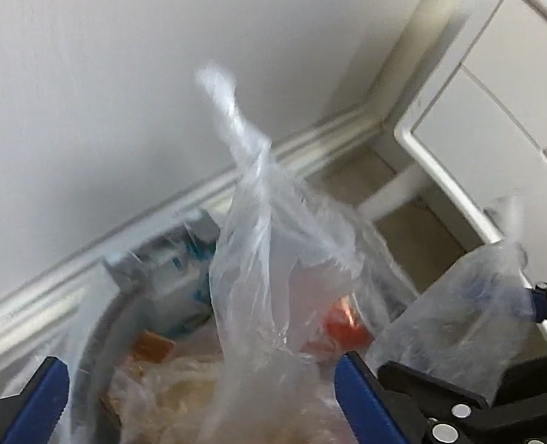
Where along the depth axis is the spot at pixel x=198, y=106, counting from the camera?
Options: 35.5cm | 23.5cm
35.5cm
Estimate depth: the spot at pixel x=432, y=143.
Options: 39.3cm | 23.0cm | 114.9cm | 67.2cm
39.3cm
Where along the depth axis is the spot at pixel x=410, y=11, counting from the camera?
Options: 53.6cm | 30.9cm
53.6cm
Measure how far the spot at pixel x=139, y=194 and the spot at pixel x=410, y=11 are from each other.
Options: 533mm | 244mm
533mm
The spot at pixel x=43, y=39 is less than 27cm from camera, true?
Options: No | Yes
Yes
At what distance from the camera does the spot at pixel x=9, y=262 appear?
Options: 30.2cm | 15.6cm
30.2cm
